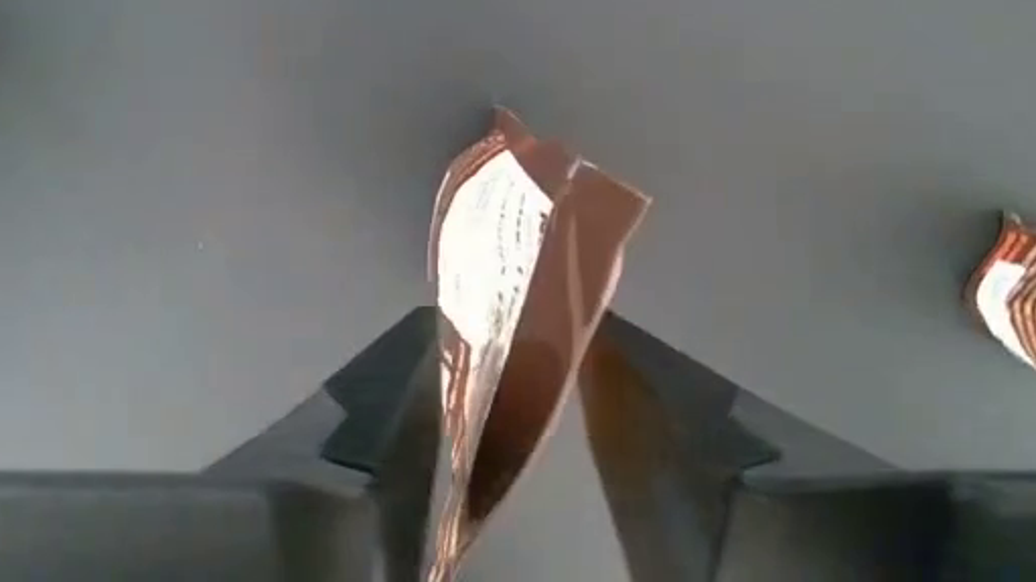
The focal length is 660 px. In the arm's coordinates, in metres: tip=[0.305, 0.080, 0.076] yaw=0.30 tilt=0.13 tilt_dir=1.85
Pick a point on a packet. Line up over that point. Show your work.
Packet: pixel (1034, 280)
Spot straight below the gripper: (518, 338)
Offset right in the image ≈ 0.149 m
Offset up in the image ≈ -0.014 m (as if seen from straight overhead; perspective puts the point's pixel above the landing spot)
Image right, in the arm's axes = (cos(yaw), sin(yaw)) = (cos(0.30), sin(0.30)) = (0.955, 0.296)
Image up, in the arm's axes = (-sin(yaw), cos(yaw)) = (-0.296, 0.955)
Move = offset right × image right + offset up × image up = 0.149 × (0.955, 0.296) + (-0.014) × (-0.296, 0.955) = (0.146, 0.031) m
Goal = tip + move = (0.305, 0.080) + (0.146, 0.031) = (0.451, 0.111) m
Distance to move = √(0.146² + 0.031²) = 0.149 m
Already lined up (within 0.02 m)? 0.149 ≥ 0.02, so no
